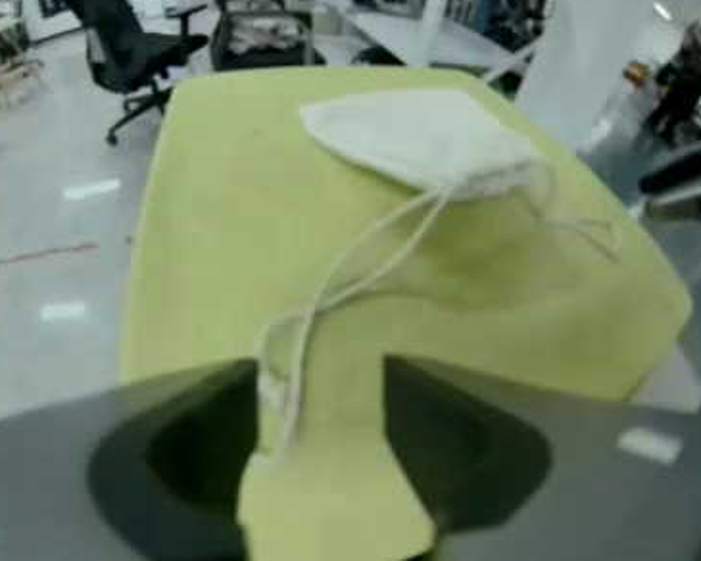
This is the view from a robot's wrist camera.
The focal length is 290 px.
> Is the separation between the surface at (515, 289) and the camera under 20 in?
yep
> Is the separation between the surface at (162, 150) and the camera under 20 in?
yep
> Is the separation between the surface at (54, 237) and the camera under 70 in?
yep
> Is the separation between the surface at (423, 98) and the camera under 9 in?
nope
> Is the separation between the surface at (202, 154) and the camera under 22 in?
yep
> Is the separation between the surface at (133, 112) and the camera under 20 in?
nope
